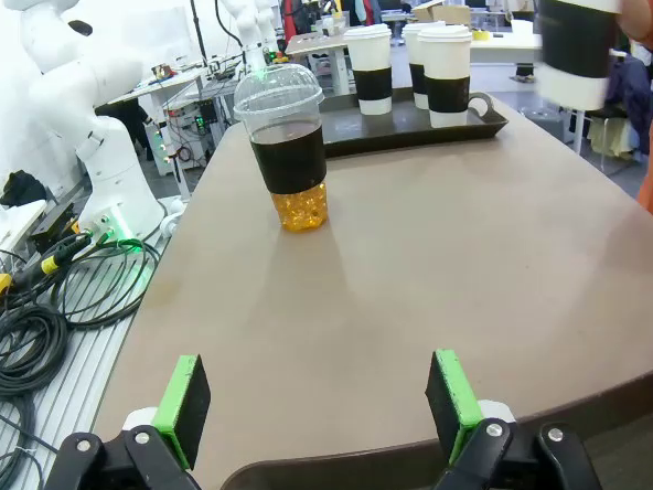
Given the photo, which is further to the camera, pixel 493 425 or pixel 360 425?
pixel 360 425

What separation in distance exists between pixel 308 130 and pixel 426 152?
26.5 centimetres

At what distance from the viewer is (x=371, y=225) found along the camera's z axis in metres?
0.435

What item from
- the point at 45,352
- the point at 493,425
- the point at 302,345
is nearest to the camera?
the point at 493,425

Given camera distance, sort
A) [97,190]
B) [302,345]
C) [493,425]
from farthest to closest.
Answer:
[97,190] → [302,345] → [493,425]

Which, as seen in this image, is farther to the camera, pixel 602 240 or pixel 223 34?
pixel 223 34

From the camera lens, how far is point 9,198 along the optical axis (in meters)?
2.031

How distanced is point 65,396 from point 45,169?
290.9 centimetres

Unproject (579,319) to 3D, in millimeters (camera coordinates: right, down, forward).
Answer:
(205, 60, 275)

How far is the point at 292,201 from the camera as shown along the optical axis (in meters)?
0.417

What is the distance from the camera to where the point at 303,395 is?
0.267m

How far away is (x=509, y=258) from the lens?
0.353 metres

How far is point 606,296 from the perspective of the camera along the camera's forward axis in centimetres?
28.8

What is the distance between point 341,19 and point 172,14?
3.977ft

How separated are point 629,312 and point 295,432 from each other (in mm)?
285

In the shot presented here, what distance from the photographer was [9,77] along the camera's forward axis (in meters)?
2.113

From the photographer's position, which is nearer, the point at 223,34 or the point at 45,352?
the point at 45,352

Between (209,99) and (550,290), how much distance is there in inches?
88.25

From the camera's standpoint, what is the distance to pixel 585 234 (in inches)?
14.23

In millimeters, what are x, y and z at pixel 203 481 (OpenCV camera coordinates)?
(-79, 152, 217)

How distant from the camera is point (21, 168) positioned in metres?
2.284

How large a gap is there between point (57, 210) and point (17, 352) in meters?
0.473

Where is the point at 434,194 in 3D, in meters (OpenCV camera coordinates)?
(0.131, -0.061, 0.472)
